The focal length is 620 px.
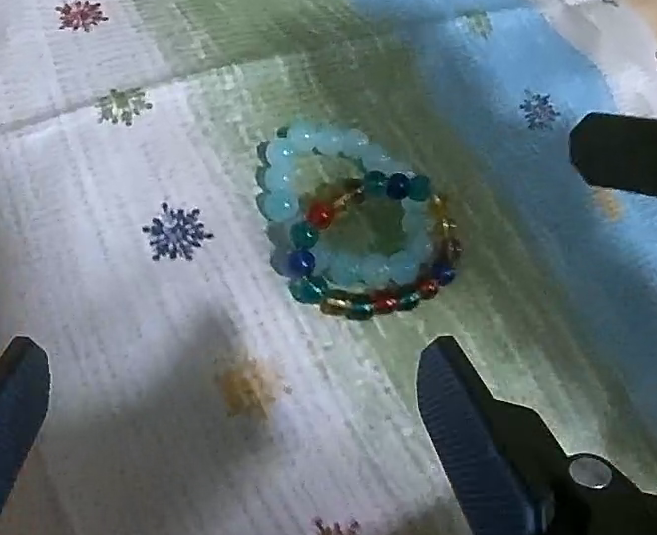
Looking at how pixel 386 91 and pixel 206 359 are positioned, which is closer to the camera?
pixel 206 359

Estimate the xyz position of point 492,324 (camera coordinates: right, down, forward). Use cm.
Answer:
(6.3, 2.3, 22.9)

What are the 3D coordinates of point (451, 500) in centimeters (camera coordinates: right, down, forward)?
(4.3, 7.8, 19.4)

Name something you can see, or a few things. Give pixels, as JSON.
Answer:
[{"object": "bracelets", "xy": [357, 222]}]

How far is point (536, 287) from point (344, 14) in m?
0.16

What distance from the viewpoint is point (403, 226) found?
23.1cm

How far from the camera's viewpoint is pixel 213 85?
24.0cm

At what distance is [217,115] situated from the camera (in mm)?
234

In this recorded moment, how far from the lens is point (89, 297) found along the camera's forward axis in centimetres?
18.7

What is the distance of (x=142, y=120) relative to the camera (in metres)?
0.22

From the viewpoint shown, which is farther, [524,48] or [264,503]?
[524,48]

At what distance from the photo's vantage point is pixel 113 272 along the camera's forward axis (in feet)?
0.63

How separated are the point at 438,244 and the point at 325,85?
85mm

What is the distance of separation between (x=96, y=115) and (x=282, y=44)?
0.303ft

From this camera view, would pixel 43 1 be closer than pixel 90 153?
No

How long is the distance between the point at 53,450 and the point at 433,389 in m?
0.11

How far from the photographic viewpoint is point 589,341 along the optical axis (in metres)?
0.24

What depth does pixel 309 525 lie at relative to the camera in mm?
177
